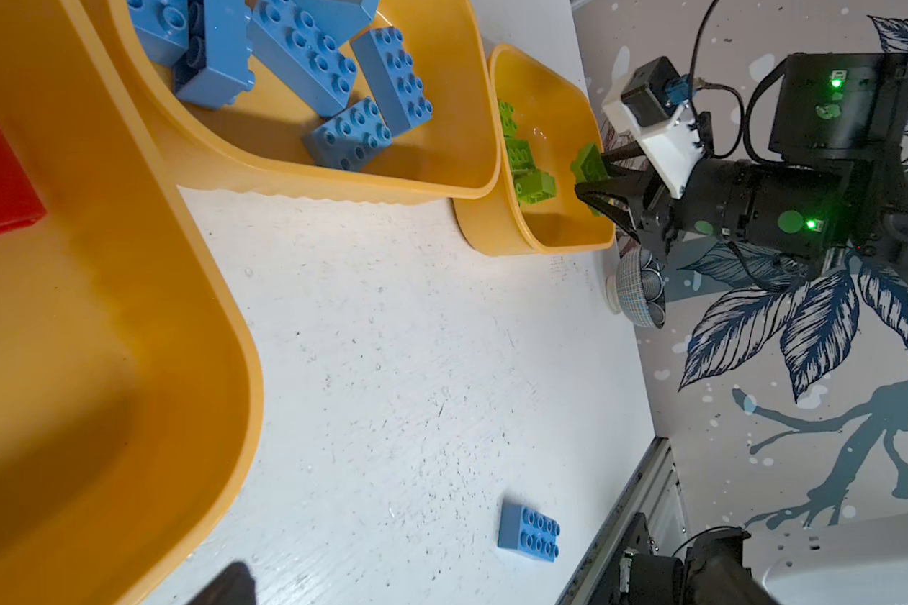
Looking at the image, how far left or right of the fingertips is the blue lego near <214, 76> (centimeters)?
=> 11.5 cm left.
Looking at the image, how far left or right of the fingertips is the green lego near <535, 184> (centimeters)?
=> 6.4 cm right.
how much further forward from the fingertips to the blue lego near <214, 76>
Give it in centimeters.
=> 17.7 cm.
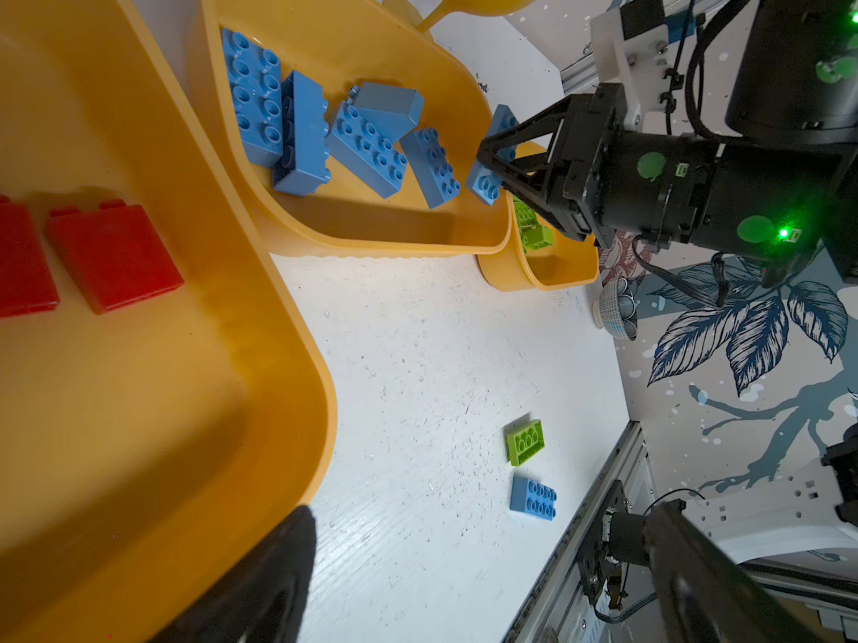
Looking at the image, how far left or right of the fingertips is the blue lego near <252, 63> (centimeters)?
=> 13.3 cm left.
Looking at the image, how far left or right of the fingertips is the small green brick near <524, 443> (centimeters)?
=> 5.3 cm right.
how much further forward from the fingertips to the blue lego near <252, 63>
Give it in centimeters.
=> 19.5 cm.
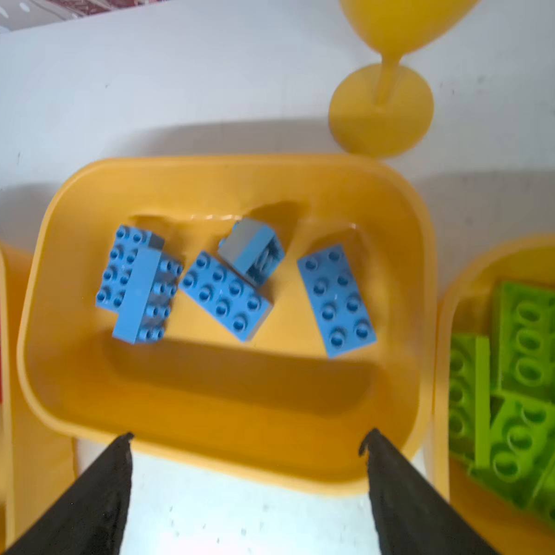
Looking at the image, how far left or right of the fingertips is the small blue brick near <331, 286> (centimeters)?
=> 5.5 cm right.
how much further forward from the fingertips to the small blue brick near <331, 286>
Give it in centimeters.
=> 11.7 cm.
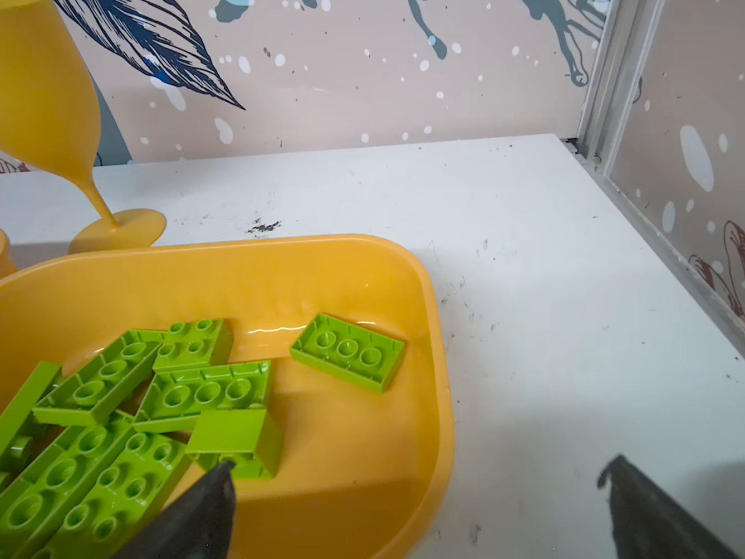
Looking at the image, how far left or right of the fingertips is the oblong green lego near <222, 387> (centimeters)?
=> 11.1 cm left.
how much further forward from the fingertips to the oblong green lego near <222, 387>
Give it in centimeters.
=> 9.9 cm.
